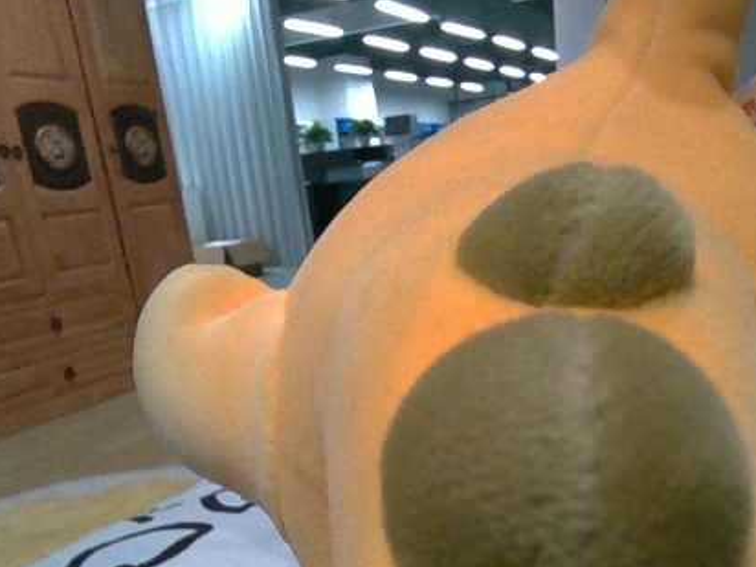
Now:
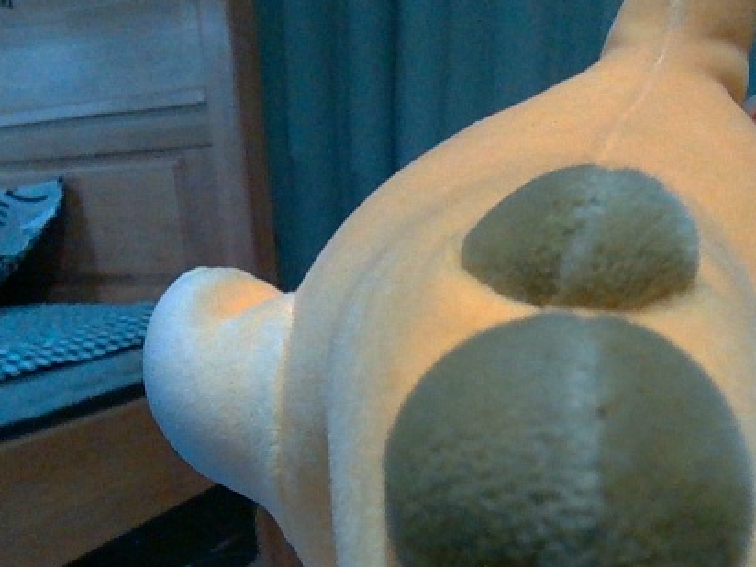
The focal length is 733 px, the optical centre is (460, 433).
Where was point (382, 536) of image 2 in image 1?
moved
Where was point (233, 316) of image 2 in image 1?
moved
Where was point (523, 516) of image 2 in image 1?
moved
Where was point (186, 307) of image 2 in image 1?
moved
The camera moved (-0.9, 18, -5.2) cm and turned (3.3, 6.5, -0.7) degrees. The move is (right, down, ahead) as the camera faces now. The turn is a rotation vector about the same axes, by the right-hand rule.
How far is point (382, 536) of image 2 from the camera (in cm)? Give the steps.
Match in image 1: it moved, so can't triangulate
Estimated depth ≈ 7.7 cm
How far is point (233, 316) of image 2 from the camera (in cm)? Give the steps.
Match in image 1: it moved, so can't triangulate
Estimated depth ≈ 14.2 cm
